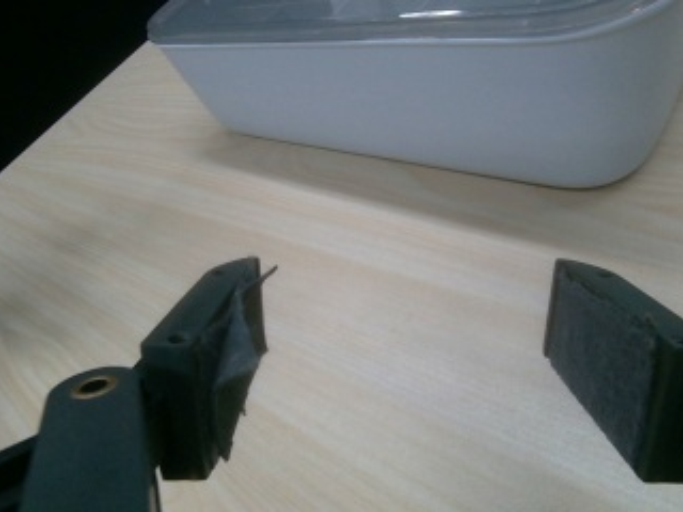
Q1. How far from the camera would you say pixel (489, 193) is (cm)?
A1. Roughly 22.7 centimeters.

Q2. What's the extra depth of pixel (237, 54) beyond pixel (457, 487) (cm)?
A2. Roughly 10.2 centimeters.

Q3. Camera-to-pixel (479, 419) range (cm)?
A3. Roughly 16.9 centimeters.

